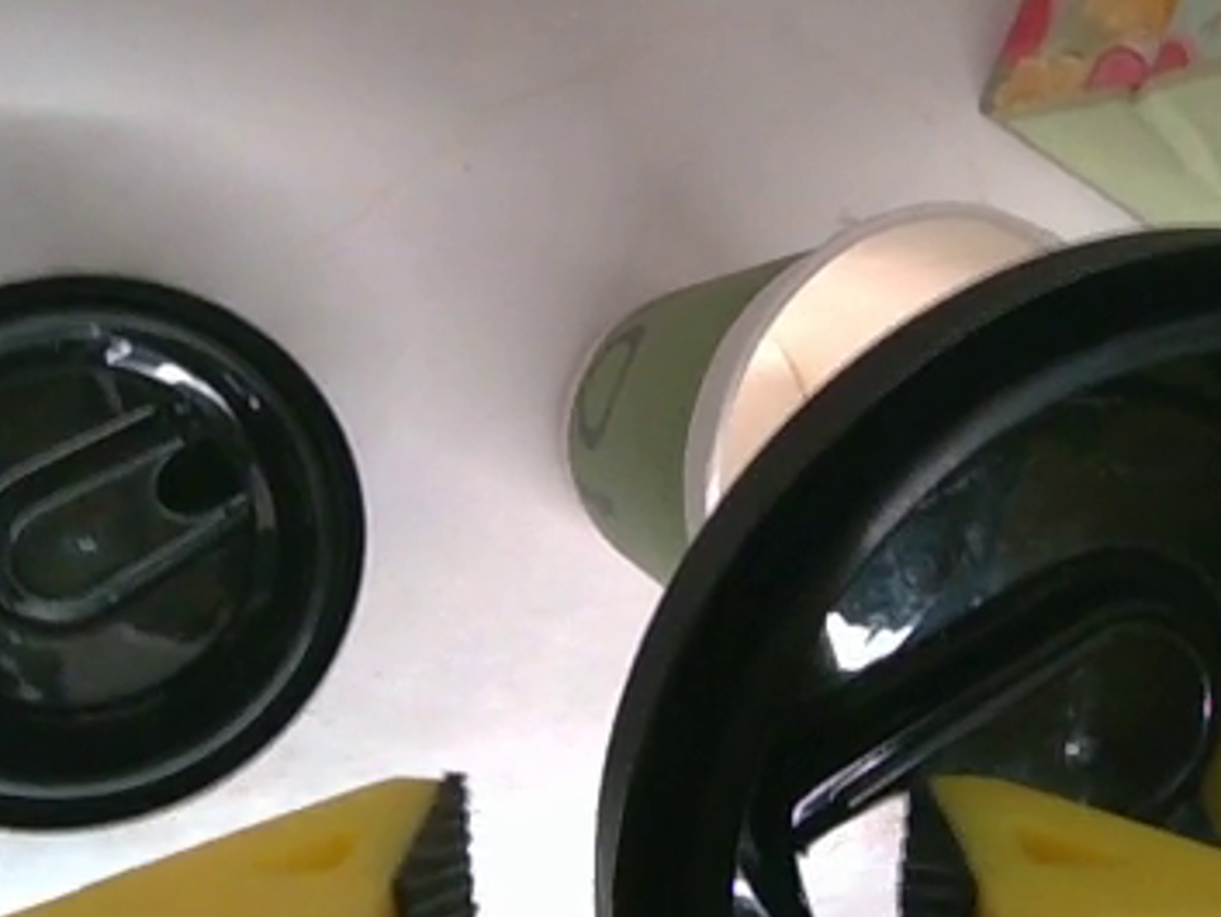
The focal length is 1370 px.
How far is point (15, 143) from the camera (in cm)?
26.4
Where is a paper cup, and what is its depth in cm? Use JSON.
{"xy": [710, 365], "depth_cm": 22.0}
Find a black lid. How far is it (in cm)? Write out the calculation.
Position in the image: (63, 555)
Opposite edges: (62, 278), (62, 825)
Apparent span = 825 − 278 = 547 px
True span ≈ 8.8 cm
Depth = focal length × true span / apparent span = 1370 × 8.8 / 547 = 22.0 cm
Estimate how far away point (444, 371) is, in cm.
29.8
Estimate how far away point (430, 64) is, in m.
0.296
